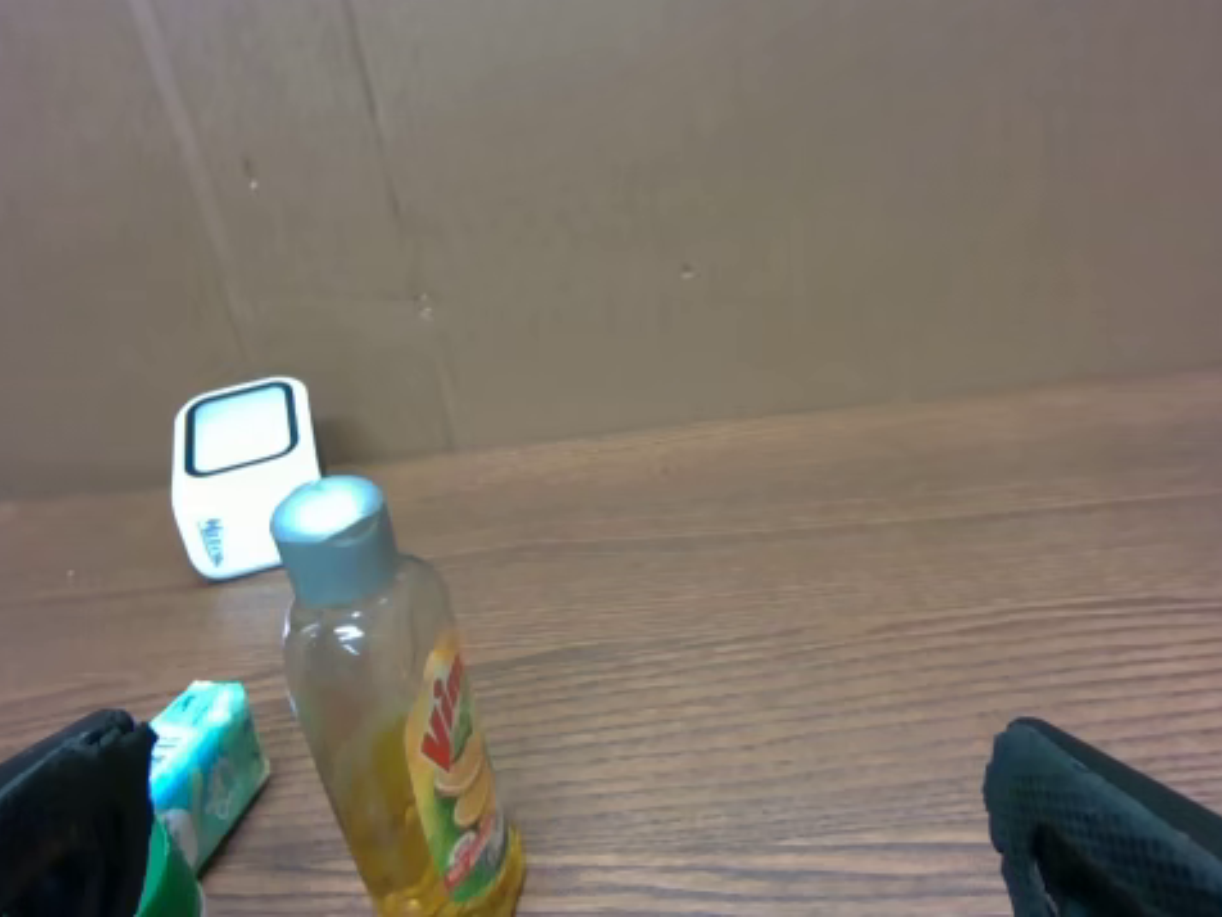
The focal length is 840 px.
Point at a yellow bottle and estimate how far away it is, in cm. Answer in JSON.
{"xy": [373, 646], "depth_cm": 22.8}
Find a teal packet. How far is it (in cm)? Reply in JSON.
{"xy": [206, 774], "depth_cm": 32.0}
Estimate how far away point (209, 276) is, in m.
0.620
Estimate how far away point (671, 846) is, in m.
0.301
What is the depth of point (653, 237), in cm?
58.3
